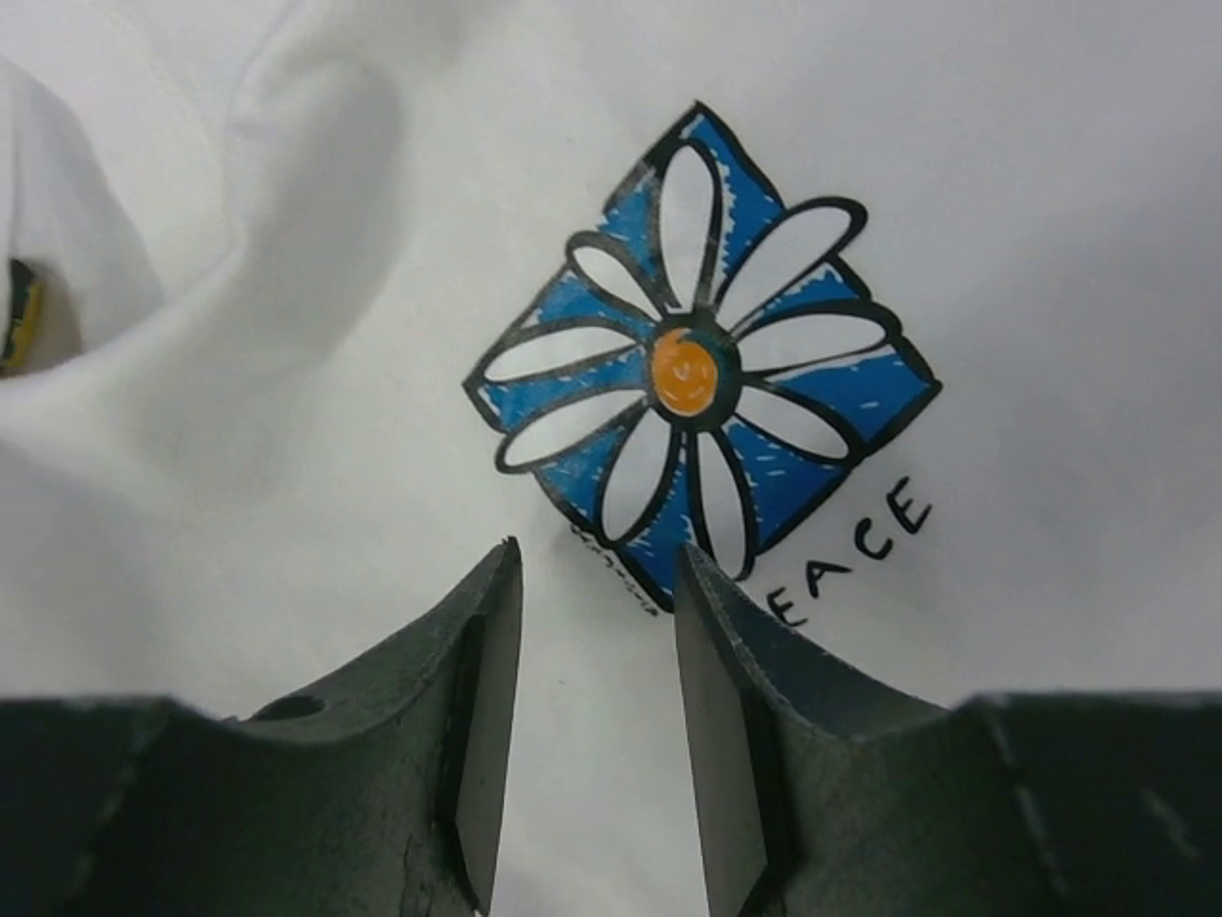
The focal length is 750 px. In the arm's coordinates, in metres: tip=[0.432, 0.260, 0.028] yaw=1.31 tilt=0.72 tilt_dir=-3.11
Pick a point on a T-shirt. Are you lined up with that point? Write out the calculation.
T-shirt: at (829, 291)
Spot straight below the gripper: (611, 548)
Offset right in the image ≈ 0.042 m
Offset up in the image ≈ 0.053 m
Image right, in the arm's axes = (cos(yaw), sin(yaw)) = (cos(1.31), sin(1.31)) = (0.258, 0.966)
Image up, in the arm's axes = (-sin(yaw), cos(yaw)) = (-0.966, 0.258)
Move = offset right * image right + offset up * image up = 0.042 * (0.258, 0.966) + 0.053 * (-0.966, 0.258) = (-0.040, 0.054) m
New position = tip + move = (0.432, 0.260) + (-0.040, 0.054) = (0.392, 0.314) m
Distance to move = sqrt((-0.040)^2 + 0.054^2) = 0.067 m
Lined up (within 0.02 m)? 0.067 >= 0.02, so no
